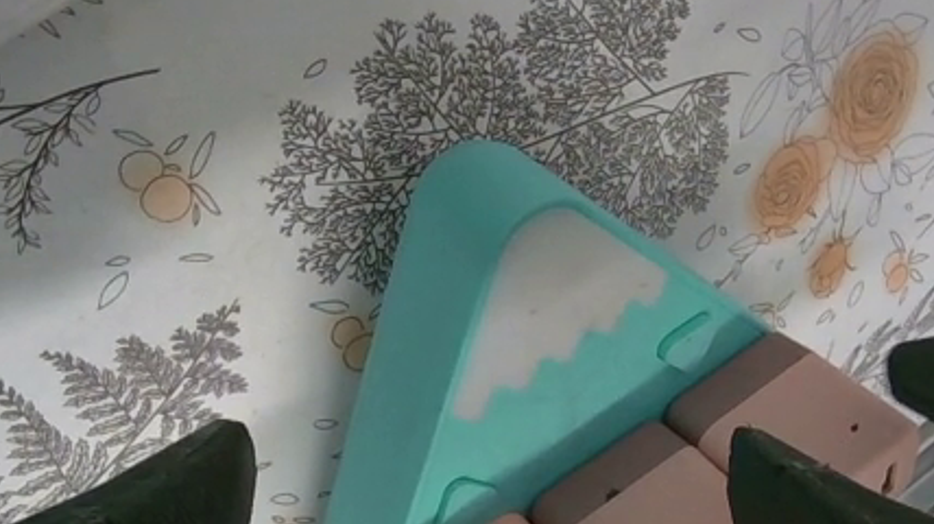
<question>How far does the TCP still need to travel forward to reach the level of the socket block at pixel <511, 332>? A rough figure will do.</question>
<answer>1 inch</answer>
